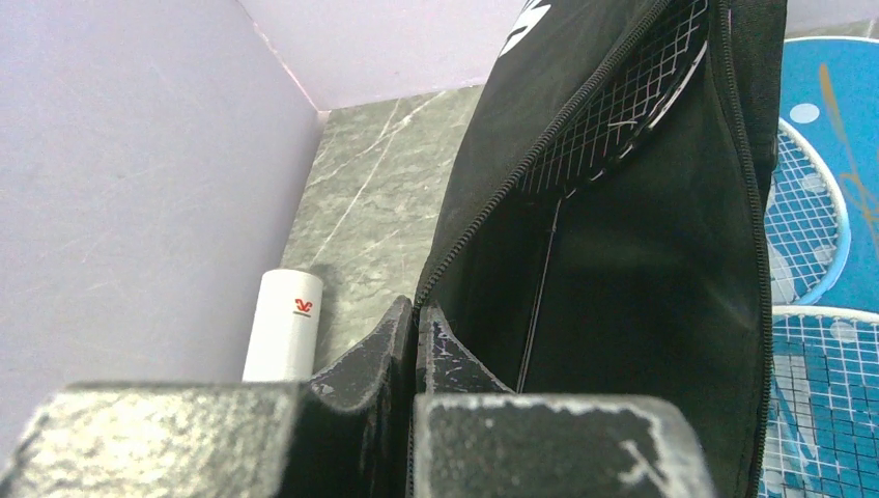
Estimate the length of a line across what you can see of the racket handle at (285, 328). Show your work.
Real span ≈ 6.2 cm
Edges: (253, 323), (316, 333)
Span in pixels = sqrt((316 - 253)^2 + (333 - 323)^2) = 64 px
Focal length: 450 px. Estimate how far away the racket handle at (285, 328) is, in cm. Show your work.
Distance = focal length * real span / span in pixels = 450 * 6.2 / 64 = 43.6 cm
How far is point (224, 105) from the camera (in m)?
0.519
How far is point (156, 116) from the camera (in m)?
0.440
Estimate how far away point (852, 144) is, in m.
0.366
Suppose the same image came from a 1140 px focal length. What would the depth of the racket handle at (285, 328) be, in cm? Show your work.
Distance = focal length * real span / span in pixels = 1140 * 6.2 / 64 = 110.4 cm
